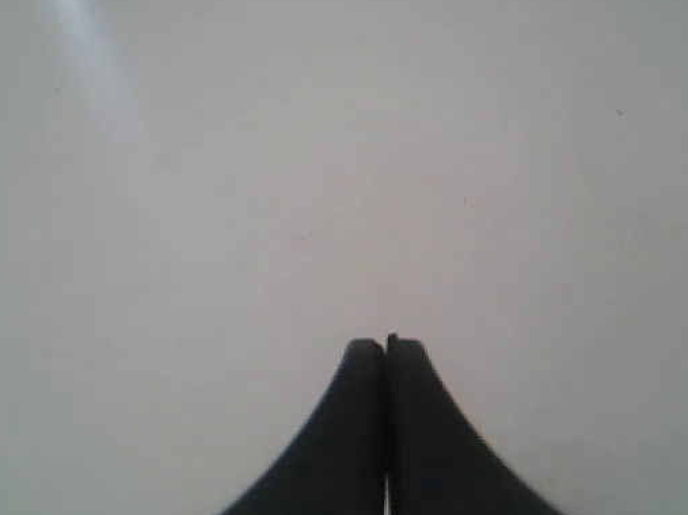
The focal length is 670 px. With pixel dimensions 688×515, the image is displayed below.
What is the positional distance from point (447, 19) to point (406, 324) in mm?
280

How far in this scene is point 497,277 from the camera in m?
0.302

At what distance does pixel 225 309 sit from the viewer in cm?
30.1

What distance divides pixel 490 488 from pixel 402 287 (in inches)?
8.96

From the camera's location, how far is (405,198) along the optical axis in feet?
1.128

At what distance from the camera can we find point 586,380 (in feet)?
0.857

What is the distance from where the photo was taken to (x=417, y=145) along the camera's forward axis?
0.374m

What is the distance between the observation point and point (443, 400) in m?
0.095

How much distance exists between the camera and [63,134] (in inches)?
16.03

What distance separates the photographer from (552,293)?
292 millimetres

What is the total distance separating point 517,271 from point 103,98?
0.944ft

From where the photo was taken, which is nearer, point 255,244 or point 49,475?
point 49,475

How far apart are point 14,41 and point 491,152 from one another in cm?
36.3

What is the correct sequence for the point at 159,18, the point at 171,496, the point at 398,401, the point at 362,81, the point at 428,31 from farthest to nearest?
the point at 159,18 > the point at 428,31 > the point at 362,81 > the point at 171,496 > the point at 398,401

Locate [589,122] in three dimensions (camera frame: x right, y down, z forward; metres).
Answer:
(0.142, -0.078, 0.377)

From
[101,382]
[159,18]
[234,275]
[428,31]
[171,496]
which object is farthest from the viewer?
[159,18]

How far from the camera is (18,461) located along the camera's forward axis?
0.844ft

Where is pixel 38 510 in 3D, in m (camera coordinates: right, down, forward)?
(-0.104, 0.086, 0.243)

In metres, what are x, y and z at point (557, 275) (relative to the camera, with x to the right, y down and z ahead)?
(0.096, 0.008, 0.300)

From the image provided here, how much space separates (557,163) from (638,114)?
0.069 meters

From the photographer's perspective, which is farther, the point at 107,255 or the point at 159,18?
the point at 159,18

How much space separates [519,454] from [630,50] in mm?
304

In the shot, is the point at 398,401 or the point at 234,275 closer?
the point at 398,401
